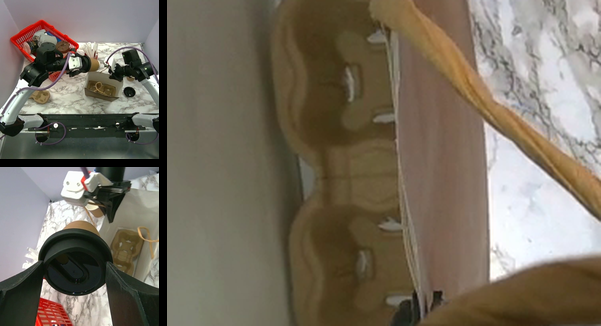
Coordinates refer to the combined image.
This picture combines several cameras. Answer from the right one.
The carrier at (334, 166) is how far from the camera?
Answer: 33.4 cm
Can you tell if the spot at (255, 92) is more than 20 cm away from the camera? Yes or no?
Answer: yes
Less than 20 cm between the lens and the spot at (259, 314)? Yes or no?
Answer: no
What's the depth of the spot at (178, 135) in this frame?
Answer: 26.5 cm
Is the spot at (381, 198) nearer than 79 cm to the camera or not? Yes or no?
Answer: yes
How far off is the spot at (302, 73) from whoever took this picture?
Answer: 32.4 cm
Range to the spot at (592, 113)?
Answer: 39.9 cm
